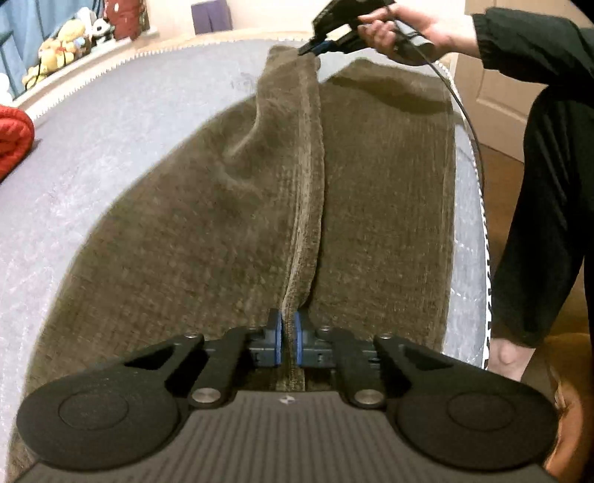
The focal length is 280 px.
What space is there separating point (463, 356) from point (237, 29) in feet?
5.543

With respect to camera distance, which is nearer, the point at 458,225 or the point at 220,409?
the point at 220,409

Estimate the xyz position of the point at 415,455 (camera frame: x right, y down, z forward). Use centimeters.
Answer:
(2.5, 4.2, 4.0)

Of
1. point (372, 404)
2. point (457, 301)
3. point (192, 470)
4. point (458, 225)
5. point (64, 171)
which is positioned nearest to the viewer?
point (192, 470)

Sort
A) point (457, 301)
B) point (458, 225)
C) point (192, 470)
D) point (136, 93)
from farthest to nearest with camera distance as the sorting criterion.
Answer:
point (136, 93), point (458, 225), point (457, 301), point (192, 470)

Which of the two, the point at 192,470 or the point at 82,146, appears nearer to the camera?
the point at 192,470

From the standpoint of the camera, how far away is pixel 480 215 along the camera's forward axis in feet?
0.740

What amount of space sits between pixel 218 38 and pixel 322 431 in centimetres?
131.7

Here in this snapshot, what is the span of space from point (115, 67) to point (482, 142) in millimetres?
1866

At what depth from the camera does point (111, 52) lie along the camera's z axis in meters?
0.921

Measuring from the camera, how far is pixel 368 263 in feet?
0.608

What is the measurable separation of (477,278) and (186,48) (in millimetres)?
1322

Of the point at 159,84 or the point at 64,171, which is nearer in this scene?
the point at 64,171

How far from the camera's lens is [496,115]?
889mm

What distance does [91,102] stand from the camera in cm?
58.9

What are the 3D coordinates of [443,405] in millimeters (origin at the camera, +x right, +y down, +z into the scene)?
(38, 38, 53)

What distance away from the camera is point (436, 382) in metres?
0.062

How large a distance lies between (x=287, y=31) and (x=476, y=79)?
0.818 meters

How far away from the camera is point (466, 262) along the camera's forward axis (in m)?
0.191

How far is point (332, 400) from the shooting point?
0.061 m

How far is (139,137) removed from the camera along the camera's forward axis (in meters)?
0.356

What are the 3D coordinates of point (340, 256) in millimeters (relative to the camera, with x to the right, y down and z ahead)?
(34, 5, 189)

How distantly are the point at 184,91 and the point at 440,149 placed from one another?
495 millimetres
